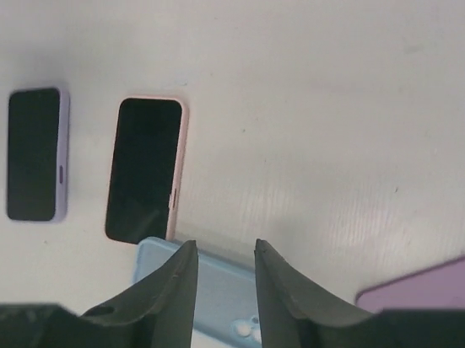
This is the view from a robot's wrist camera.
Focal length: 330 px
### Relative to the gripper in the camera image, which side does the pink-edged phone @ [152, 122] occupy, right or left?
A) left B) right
A

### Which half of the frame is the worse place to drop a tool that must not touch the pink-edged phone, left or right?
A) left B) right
A

